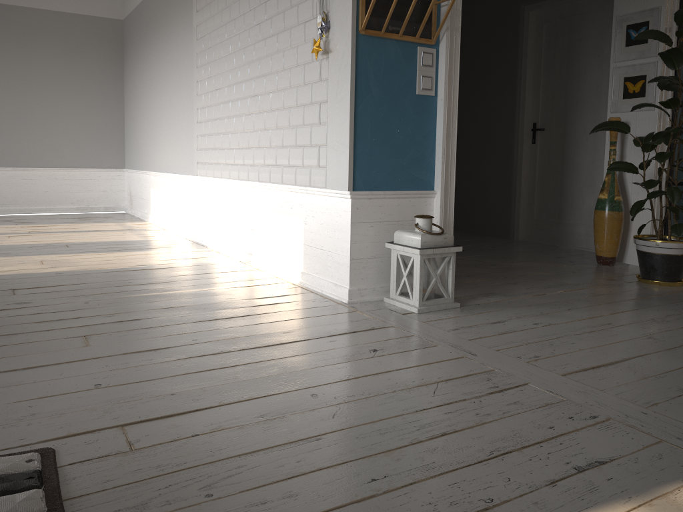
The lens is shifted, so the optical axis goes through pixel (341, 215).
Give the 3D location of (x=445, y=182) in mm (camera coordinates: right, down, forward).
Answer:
(597, -191, 3372)

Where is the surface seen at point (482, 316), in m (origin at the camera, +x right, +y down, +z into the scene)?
(0.70, 0.50, 2.92)

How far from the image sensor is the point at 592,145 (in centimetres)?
527

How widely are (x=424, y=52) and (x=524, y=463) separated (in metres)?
2.32

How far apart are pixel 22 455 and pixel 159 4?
19.1ft

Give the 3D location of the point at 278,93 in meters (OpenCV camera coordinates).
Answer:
(-0.40, -0.78, 3.77)

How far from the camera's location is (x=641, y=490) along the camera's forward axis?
137cm

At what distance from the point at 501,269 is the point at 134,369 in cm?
285

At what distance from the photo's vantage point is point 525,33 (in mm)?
5785

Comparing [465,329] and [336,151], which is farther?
[336,151]

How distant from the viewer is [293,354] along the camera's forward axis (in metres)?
2.29

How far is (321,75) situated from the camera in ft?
10.8

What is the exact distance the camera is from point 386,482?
1381 mm

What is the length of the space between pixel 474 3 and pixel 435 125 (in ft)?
11.7

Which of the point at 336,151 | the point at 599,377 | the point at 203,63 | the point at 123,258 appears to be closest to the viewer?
the point at 599,377

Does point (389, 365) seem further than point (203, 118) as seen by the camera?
No

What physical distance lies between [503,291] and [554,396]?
5.26 feet

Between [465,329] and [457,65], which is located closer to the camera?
[465,329]

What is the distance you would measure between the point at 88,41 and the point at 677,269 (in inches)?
290

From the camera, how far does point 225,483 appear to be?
1363mm

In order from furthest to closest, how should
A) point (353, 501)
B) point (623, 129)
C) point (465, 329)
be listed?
1. point (623, 129)
2. point (465, 329)
3. point (353, 501)

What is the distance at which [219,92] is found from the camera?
4.73m

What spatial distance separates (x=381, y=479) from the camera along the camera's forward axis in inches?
54.8
